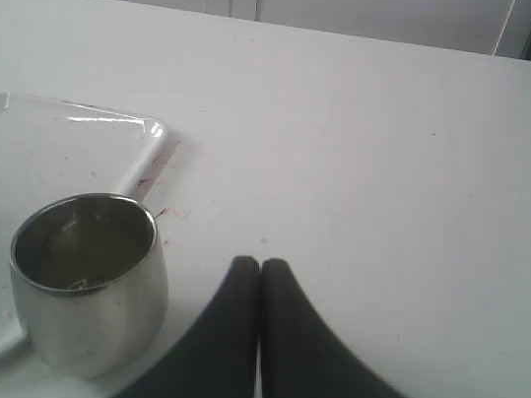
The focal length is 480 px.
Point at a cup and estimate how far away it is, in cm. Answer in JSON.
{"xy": [88, 268], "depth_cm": 29.0}
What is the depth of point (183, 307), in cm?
30.2
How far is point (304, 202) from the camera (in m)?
0.392
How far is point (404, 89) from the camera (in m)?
0.568
